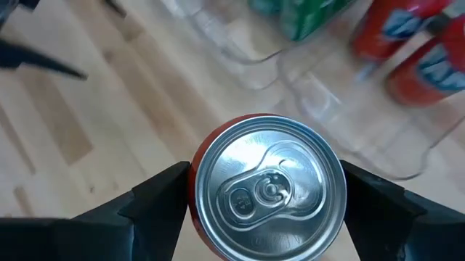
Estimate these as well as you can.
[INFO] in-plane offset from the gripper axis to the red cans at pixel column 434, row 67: 18.8 cm to the right, 3.5 cm up.
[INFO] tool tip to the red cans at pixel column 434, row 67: 24.1 cm.
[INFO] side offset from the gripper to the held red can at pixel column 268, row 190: 0.1 cm to the right.
